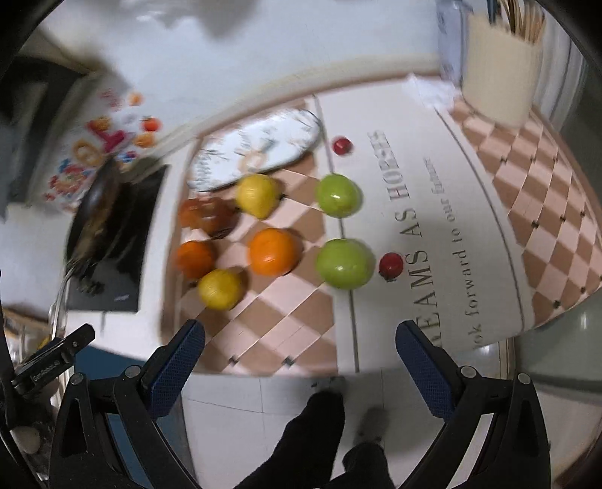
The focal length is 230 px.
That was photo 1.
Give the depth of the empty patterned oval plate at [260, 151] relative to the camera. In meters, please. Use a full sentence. Measured from the camera, the empty patterned oval plate at [260, 151] is 0.391 m away.
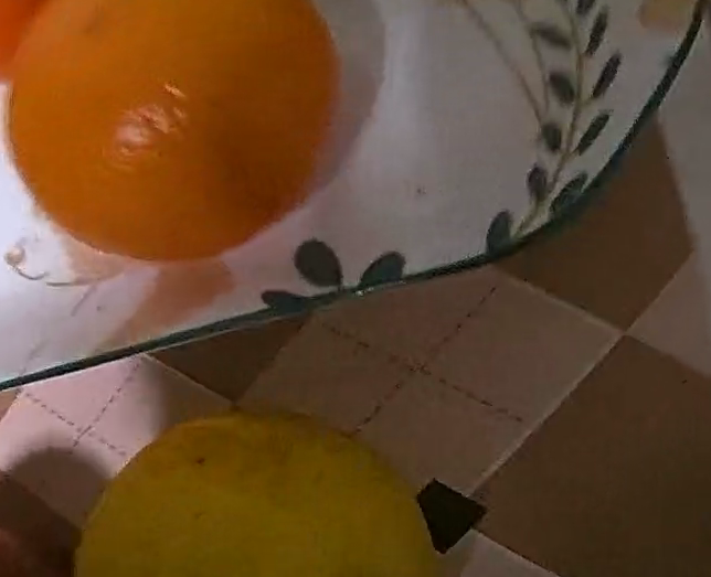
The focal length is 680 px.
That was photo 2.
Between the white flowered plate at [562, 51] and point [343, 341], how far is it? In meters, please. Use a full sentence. The actual distance between point [343, 341] and the white flowered plate at [562, 51] is close to 0.074 m.
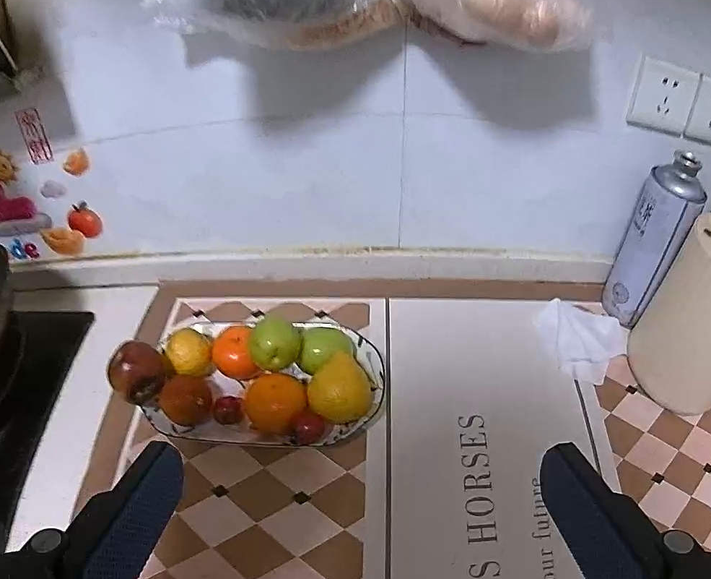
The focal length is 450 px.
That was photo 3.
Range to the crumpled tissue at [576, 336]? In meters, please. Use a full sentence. Measured from the camera, the crumpled tissue at [576, 336] is 0.504 m away.
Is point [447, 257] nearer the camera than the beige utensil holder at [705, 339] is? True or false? false
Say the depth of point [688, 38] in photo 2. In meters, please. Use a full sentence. The range from the camera to point [688, 38] in photo 2 is 0.101 m.
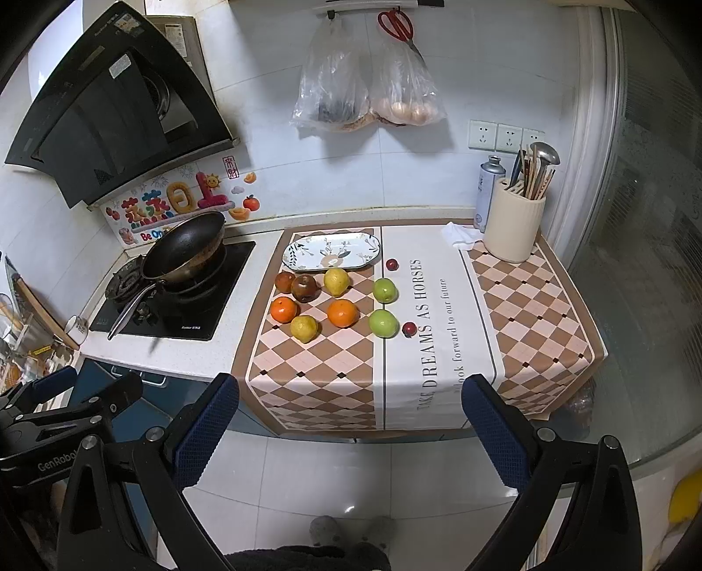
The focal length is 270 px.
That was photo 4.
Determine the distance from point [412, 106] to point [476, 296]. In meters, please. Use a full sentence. As the crow flies, point [412, 106] to point [476, 296] is 0.479 m.
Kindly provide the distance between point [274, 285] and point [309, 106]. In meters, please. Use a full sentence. The Euclidean distance from point [274, 285] to point [309, 106] measures 0.467 m.
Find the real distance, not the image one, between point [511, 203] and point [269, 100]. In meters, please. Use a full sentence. Measured in 3D, the distance from point [511, 203] to point [269, 100] is 0.696 m.
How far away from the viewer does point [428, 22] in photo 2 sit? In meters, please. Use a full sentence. The camera is separated from point [428, 22] in photo 2 by 0.137 m.
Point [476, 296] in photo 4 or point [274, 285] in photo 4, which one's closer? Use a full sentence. Between point [274, 285] in photo 4 and point [476, 296] in photo 4, the one closer to the camera is point [476, 296] in photo 4.
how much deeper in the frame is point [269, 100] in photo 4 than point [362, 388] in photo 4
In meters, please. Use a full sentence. Seen from the camera, point [269, 100] in photo 4 lies further off than point [362, 388] in photo 4 by about 0.076 m.
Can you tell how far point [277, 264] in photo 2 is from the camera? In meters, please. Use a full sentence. The scene depth at point [277, 264] in photo 2 is 0.126 m.
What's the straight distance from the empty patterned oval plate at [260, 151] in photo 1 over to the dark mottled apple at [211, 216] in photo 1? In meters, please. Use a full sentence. Taking depth into account, the empty patterned oval plate at [260, 151] in photo 1 and the dark mottled apple at [211, 216] in photo 1 are 0.168 m apart.
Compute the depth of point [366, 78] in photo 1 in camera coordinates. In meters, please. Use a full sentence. Point [366, 78] in photo 1 is at a depth of 0.392 m.
